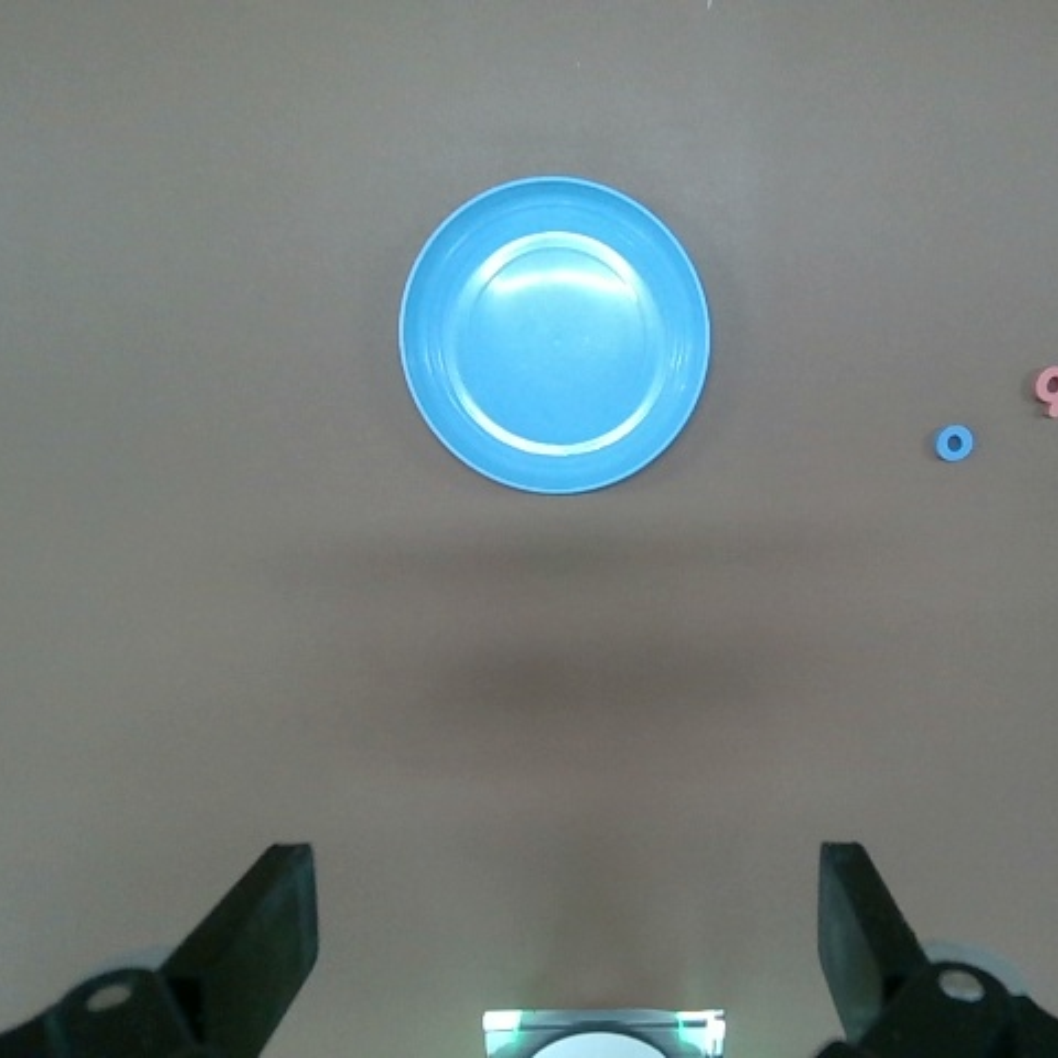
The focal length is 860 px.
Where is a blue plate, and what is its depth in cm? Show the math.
Location: (556, 320)
Edges: (444, 223), (667, 446)
Apparent size = sqrt((667 - 444)**2 + (446 - 223)**2) = 315 px
Physical size ~ 19.8 cm
Depth = focal length * physical size / apparent size = 860 * 19.8 / 315 = 54.1 cm
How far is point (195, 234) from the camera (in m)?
0.55
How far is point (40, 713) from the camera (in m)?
0.61
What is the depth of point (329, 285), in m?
0.55
